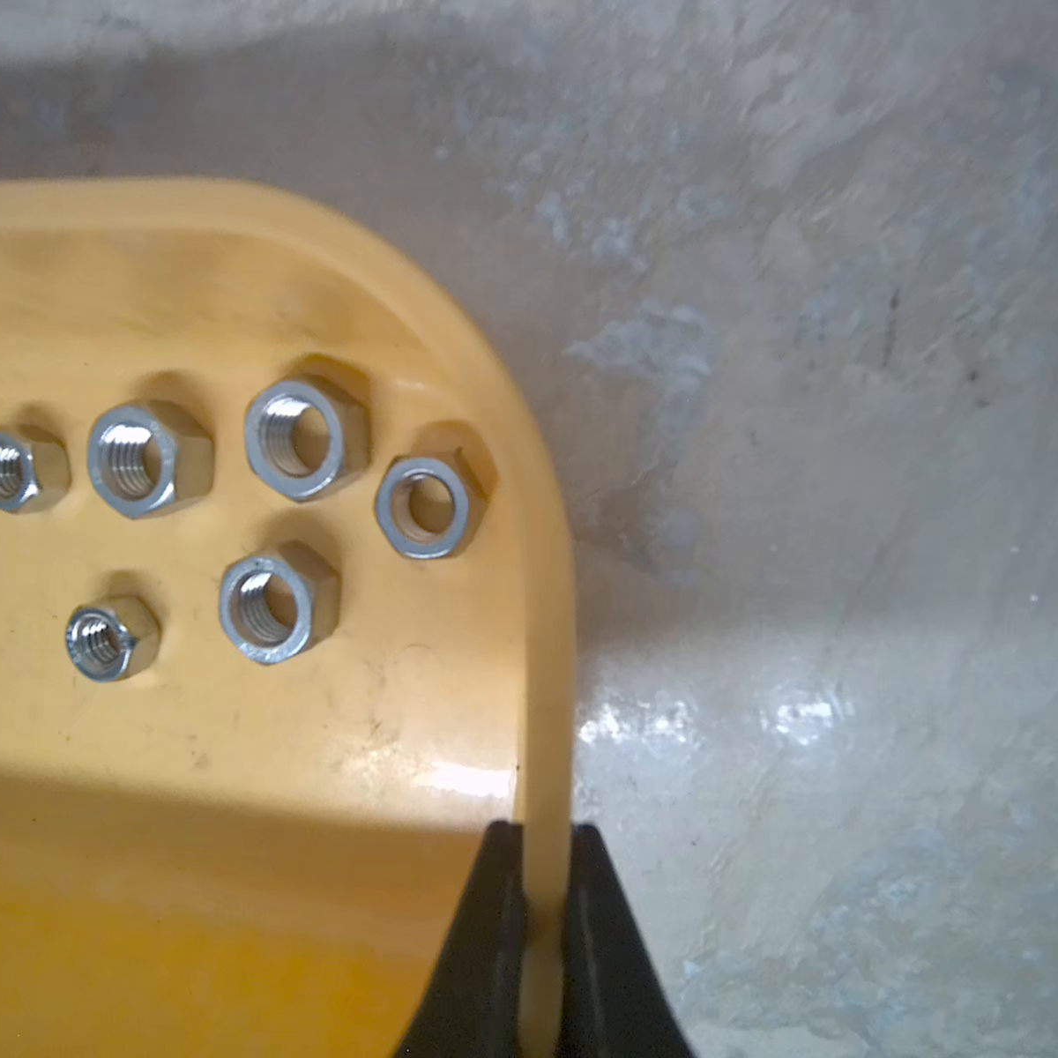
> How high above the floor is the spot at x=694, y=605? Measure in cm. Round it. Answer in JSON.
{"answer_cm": 0}
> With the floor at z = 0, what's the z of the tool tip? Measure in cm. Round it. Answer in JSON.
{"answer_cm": 6}
